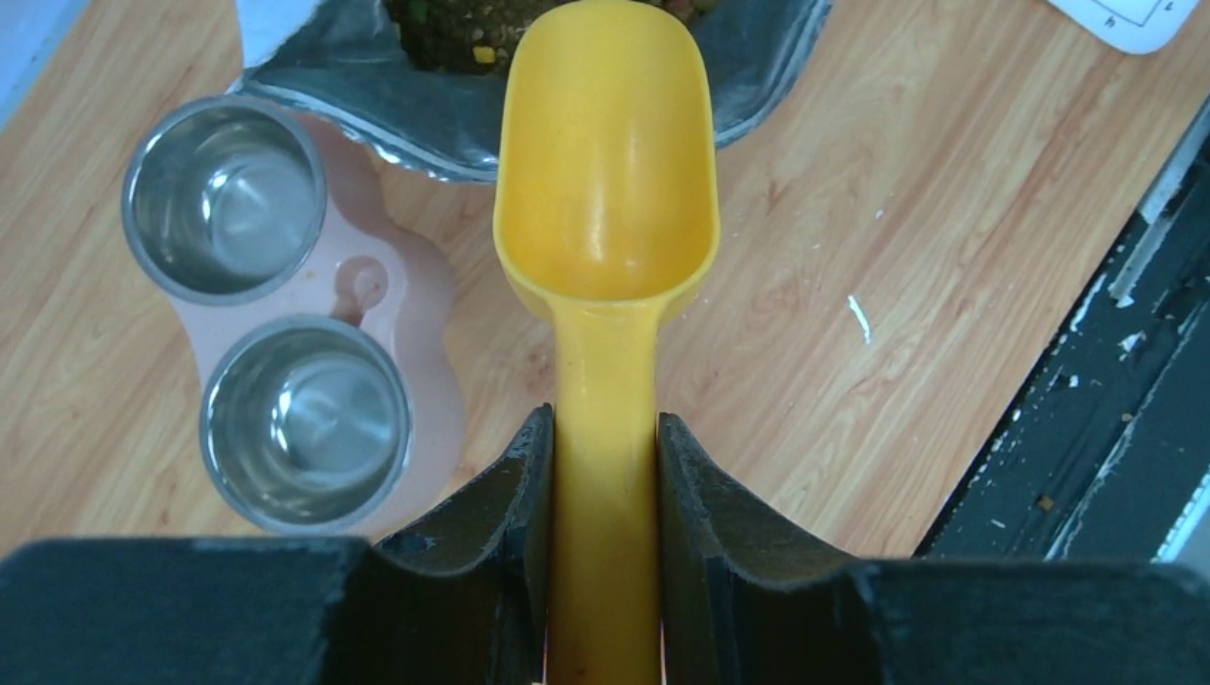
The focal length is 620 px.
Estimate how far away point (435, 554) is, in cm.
6.8
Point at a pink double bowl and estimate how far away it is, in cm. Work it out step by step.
Pixel: (308, 291)
Endpoints: (192, 350), (446, 262)
Size in pixels = √((446 − 192)² + (350 − 262)²) = 269 px
True size ≈ 16.4 cm
Depth = focal length × true size / size in pixels = 620 × 16.4 / 269 = 37.8 cm
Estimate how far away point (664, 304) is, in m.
0.14
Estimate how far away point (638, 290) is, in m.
0.16
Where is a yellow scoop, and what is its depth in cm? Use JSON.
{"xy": [607, 193], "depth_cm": 17.1}
